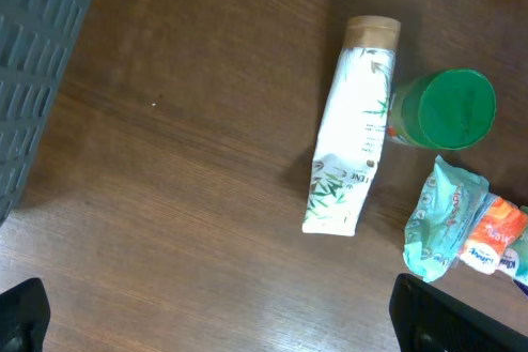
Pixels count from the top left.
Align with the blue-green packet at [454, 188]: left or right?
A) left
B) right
B
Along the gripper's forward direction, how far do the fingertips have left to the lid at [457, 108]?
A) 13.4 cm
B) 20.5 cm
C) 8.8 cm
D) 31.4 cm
B
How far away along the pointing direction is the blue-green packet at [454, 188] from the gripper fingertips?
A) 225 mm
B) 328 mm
A
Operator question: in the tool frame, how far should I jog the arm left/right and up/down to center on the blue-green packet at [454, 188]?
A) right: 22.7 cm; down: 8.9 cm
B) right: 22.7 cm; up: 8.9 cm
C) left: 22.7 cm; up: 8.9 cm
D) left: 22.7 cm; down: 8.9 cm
A
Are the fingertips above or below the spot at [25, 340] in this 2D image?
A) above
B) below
A
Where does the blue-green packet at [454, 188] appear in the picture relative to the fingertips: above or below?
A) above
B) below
A
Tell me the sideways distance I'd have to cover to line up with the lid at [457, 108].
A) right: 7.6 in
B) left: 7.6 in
A
